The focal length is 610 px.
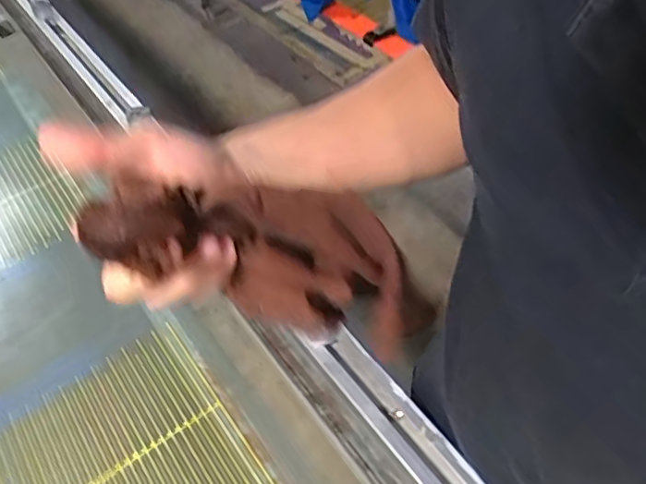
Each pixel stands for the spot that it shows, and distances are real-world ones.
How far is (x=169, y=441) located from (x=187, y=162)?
0.395m

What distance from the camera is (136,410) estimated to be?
2.224ft

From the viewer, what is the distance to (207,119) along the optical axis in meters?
2.362

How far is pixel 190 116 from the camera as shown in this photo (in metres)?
2.376

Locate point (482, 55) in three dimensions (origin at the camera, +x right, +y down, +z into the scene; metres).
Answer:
(0.081, -0.094, 0.307)

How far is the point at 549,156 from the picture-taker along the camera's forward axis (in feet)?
0.930

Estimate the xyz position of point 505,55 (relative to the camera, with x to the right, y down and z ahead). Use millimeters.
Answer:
(89, -90, 293)

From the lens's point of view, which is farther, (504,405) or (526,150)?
(504,405)

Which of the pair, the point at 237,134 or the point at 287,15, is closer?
the point at 237,134

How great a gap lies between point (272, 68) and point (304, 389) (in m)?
1.965

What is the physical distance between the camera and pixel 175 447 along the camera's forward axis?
65.5 cm

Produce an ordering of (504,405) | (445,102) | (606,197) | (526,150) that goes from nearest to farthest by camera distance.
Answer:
(606,197) < (526,150) < (504,405) < (445,102)

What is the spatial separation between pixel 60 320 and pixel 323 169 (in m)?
0.500

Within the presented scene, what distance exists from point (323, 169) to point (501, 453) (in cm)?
24.1

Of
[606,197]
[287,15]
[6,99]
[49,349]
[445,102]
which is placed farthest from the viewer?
[287,15]

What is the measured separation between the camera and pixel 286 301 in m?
0.382

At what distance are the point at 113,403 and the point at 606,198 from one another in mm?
589

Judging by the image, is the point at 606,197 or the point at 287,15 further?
the point at 287,15

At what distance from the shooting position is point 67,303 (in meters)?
0.798

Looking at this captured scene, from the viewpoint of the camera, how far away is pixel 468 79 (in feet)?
1.063

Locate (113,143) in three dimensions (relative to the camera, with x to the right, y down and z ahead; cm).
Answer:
(-12.1, -5.7, 34.9)

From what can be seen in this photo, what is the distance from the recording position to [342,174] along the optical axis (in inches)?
17.77

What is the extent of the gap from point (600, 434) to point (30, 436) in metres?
0.593
